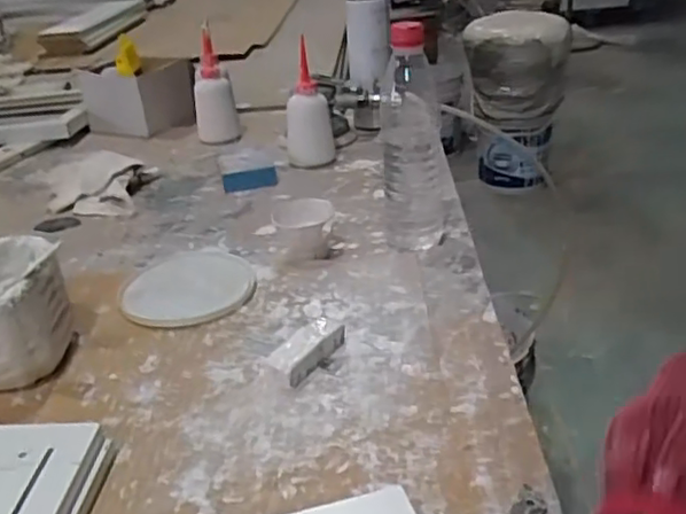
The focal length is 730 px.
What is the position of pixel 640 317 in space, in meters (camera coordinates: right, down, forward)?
(0.777, 0.156, 1.933)

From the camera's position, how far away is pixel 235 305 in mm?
652

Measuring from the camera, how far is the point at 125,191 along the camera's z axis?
0.904m

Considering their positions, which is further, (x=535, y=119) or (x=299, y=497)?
(x=535, y=119)

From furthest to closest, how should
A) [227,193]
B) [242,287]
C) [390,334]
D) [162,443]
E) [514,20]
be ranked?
[514,20]
[227,193]
[242,287]
[390,334]
[162,443]

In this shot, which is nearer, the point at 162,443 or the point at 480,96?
the point at 162,443

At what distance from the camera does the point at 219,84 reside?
42.81 inches

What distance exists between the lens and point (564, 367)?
183.5cm

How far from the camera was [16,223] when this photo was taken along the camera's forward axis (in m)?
0.892

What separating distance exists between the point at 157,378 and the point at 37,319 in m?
0.101

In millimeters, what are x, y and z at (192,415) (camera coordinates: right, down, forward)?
(-108, 113, 523)

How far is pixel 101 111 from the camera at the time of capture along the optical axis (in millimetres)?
1195

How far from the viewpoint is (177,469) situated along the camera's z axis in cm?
47.6

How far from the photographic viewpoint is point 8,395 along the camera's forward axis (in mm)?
556

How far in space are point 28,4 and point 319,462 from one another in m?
2.456

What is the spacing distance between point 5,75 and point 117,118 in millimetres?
578

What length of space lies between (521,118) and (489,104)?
13.0 centimetres

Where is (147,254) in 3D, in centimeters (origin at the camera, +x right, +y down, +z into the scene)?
(-20.9, -0.3, 77.6)

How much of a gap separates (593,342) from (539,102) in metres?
1.037

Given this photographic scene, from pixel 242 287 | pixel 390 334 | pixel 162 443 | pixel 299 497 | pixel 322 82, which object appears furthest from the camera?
pixel 322 82

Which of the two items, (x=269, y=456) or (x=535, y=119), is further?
(x=535, y=119)

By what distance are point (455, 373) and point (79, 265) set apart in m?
0.435

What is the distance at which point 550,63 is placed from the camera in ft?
8.188
